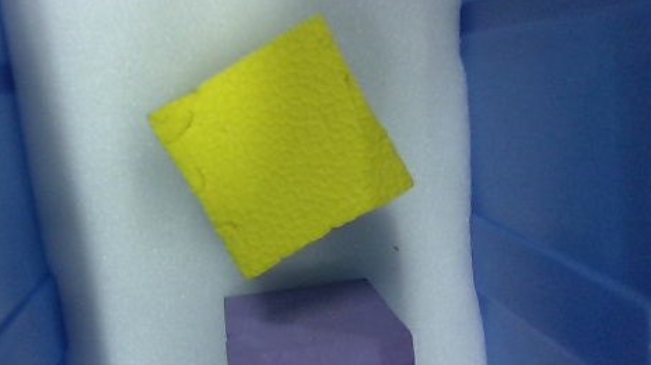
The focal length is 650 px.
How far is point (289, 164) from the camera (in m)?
0.19
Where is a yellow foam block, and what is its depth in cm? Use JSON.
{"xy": [280, 147], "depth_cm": 19.3}
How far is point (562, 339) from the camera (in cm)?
20.6
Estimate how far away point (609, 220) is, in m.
0.17
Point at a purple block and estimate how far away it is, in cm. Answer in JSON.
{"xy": [321, 357], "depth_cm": 20.4}
